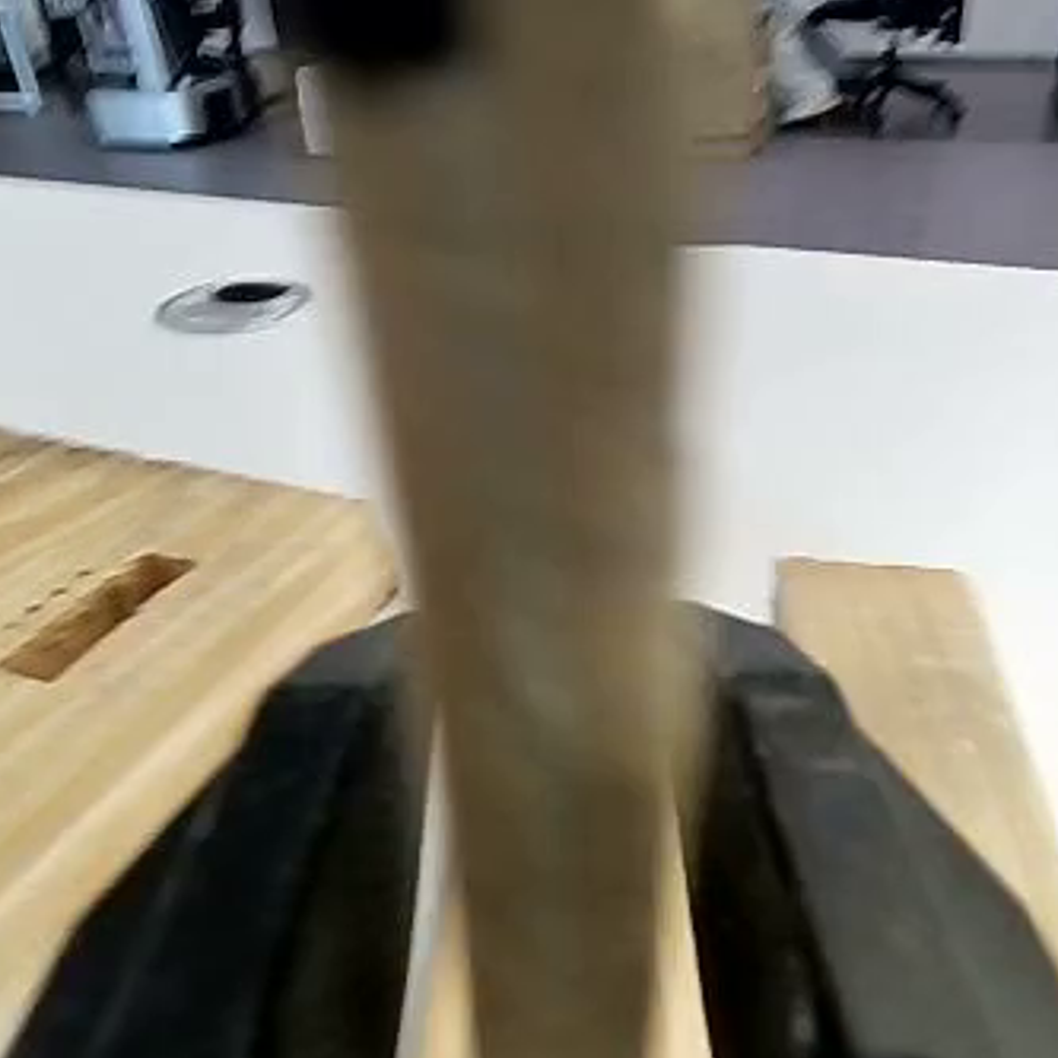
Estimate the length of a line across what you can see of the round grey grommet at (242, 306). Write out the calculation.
Real span ≈ 5.6 cm
Edges: (160, 306), (300, 306)
Span in the image = 300 − 160 = 140 px
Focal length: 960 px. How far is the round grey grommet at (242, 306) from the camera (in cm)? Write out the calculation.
Distance from the camera = focal length × real span ÷ span in the image = 960 × 5.6 ÷ 140 = 38.4 cm
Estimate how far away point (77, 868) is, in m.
0.15
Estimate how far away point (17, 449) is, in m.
0.25
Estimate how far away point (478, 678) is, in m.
0.07
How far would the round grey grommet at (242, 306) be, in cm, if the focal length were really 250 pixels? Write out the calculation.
Distance from the camera = focal length × real span ÷ span in the image = 250 × 5.6 ÷ 140 = 10.0 cm
